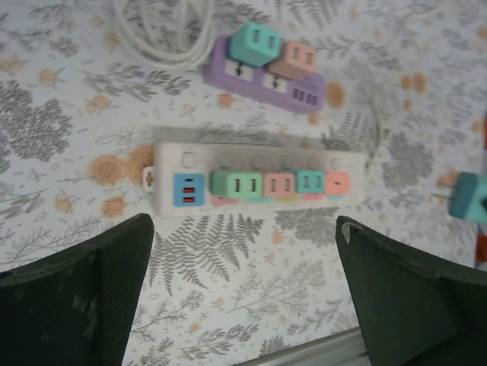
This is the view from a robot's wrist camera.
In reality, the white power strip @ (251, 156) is 76 millimeters wide.
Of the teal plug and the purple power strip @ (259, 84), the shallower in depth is the teal plug.
